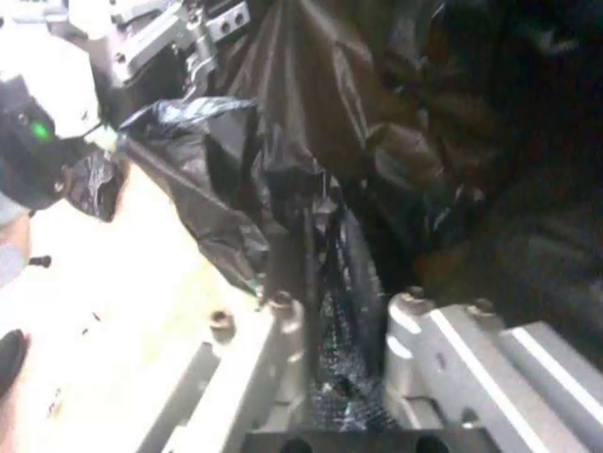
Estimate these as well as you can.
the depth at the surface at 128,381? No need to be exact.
It's about 660 mm away.
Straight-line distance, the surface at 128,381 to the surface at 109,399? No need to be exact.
Straight line: 57 mm.
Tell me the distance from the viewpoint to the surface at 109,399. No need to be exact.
Somewhere near 668 mm.
